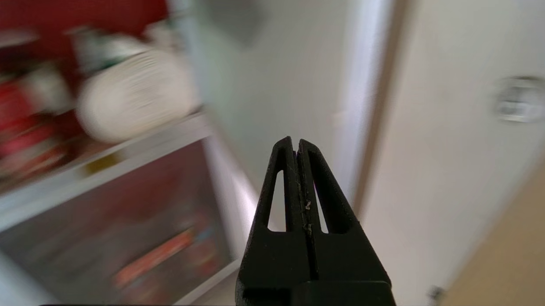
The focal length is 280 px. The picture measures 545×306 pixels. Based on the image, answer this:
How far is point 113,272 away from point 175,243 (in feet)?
0.617

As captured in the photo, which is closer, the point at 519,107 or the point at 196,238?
the point at 519,107

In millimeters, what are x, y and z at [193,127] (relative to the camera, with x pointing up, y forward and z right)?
(69, 768, -213)

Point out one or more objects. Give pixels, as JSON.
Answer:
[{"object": "open door", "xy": [274, 84]}]

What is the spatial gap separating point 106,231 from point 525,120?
0.878 meters

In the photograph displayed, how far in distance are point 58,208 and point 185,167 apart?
0.309 metres

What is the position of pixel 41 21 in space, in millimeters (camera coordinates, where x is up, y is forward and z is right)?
(281, 600, -490)

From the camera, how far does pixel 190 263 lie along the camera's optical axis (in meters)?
1.024

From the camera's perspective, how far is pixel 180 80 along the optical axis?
72.0cm

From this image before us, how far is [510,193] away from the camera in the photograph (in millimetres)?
367

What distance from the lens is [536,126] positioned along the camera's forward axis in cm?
31.7

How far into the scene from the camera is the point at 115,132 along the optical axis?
0.677 meters

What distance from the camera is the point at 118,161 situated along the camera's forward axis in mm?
679

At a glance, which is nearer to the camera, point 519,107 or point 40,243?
point 519,107

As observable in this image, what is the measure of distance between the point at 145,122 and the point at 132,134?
4.2 centimetres

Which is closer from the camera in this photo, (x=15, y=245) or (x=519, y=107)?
(x=519, y=107)

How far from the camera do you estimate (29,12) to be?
1.913 ft

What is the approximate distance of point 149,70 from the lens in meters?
0.663
